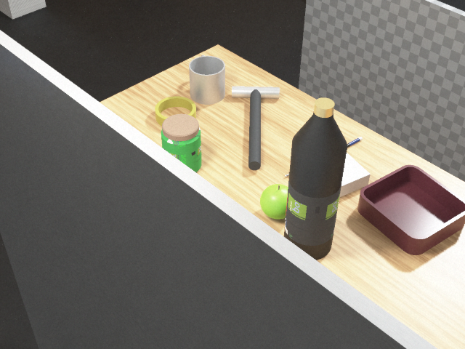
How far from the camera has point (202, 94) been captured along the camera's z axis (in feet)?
4.936

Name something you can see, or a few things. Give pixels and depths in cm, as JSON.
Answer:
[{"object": "bottle", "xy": [315, 181], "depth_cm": 104.5}, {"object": "jar", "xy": [183, 139], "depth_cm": 127.0}]

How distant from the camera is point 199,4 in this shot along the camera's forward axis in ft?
11.891

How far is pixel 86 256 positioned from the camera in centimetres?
113.5

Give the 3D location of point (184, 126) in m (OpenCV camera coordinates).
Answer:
(-0.093, -0.093, 1.283)

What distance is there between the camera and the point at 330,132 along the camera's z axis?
100.9cm

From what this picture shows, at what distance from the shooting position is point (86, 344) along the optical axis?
1417mm

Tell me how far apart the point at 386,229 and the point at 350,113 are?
84.7cm

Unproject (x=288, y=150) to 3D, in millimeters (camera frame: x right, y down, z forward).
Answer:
(120, -52, 1401)

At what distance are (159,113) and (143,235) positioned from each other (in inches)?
23.27

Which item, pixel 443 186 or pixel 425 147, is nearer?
pixel 443 186

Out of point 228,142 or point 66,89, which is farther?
point 228,142

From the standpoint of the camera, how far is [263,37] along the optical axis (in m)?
3.368

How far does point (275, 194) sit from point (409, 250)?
0.854 feet

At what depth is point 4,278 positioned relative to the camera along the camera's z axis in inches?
86.26

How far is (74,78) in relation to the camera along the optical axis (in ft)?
10.088

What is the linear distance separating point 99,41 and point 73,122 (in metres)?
2.539

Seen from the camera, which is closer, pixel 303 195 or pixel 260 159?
pixel 303 195
